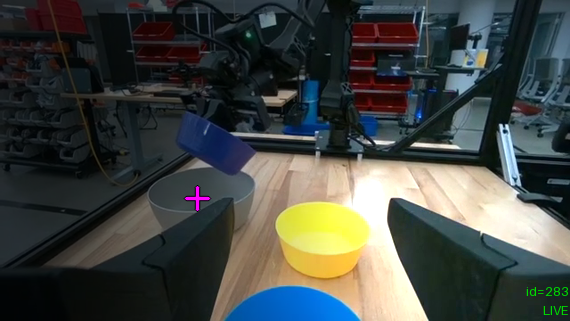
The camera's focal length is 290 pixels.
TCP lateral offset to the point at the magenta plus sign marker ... Left: 16 centimeters
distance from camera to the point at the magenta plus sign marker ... 49 centimeters
